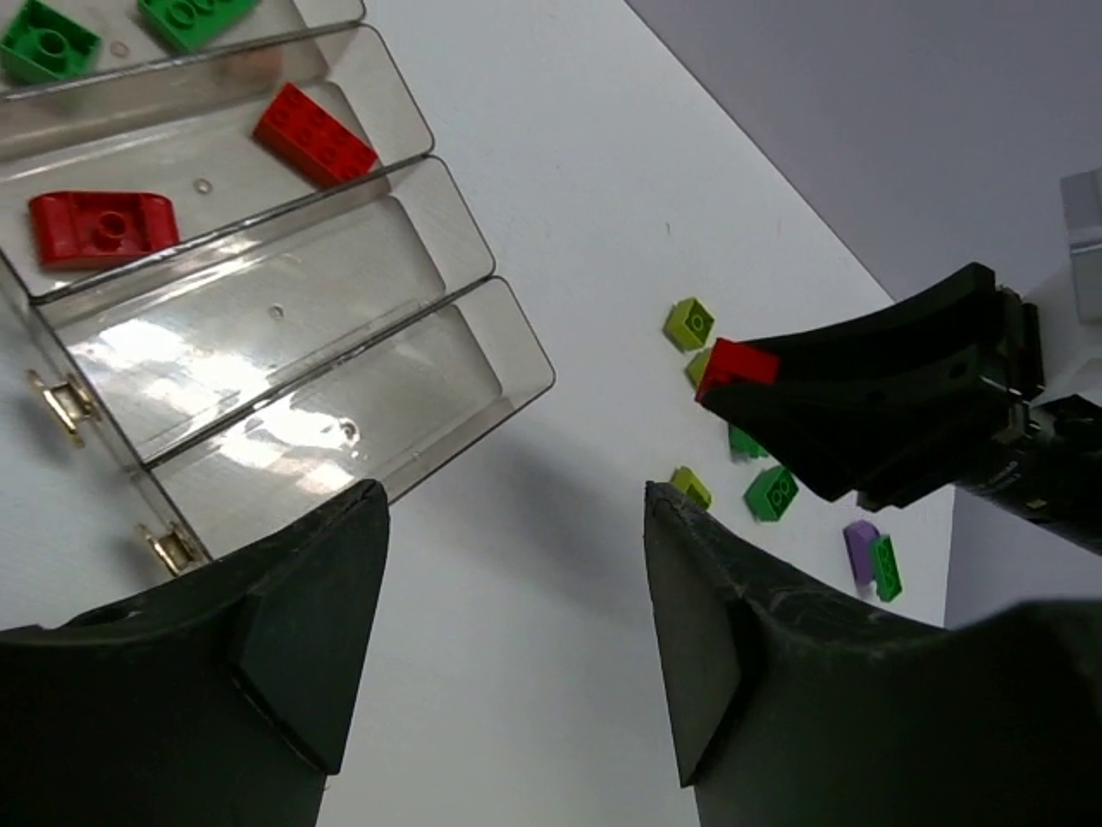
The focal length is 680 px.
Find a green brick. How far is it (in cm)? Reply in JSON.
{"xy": [47, 47], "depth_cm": 32.6}
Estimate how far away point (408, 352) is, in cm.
43.8
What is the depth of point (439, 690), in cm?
42.4
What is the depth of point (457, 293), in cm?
39.5
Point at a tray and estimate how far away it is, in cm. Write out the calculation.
Location: (109, 130)
Edge pixels: (167, 61), (228, 224)
Size in the image = √((228 - 167)² + (224 - 61)²) = 174 px
Actual size ≈ 9.1 cm
Distance from the camera = focal length × actual size / size in the image = 680 × 9.1 / 174 = 35.6 cm
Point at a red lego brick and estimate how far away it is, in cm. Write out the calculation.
Location: (297, 128)
Edge pixels: (296, 167), (333, 119)
Size in the image = √((333 - 296)² + (167 - 119)²) = 61 px
Actual size ≈ 3.6 cm
Distance from the camera = focal length × actual size / size in the image = 680 × 3.6 / 61 = 40.1 cm
